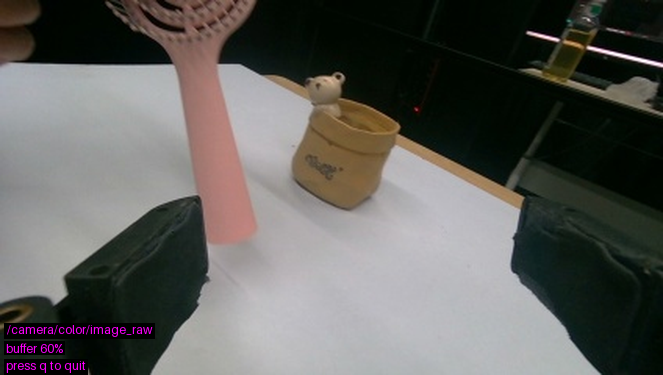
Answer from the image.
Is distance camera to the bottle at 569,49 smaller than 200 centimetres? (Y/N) Y
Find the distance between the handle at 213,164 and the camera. approx. 18.4 centimetres
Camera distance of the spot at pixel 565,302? approx. 7.2 centimetres
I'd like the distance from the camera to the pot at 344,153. approx. 27.9 centimetres
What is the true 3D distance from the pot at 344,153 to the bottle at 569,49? approx. 111.4 centimetres
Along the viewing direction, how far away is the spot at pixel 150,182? approx. 27.6 centimetres
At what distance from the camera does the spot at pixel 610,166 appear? approx. 140.8 centimetres
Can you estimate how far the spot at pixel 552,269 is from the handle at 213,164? approx. 16.0 centimetres
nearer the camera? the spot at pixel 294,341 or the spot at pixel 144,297 the spot at pixel 144,297
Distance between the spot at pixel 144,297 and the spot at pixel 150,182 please approx. 24.2 centimetres
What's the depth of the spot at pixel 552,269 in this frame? approx. 7.5 centimetres
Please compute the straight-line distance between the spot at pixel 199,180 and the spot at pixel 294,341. approx. 10.2 centimetres
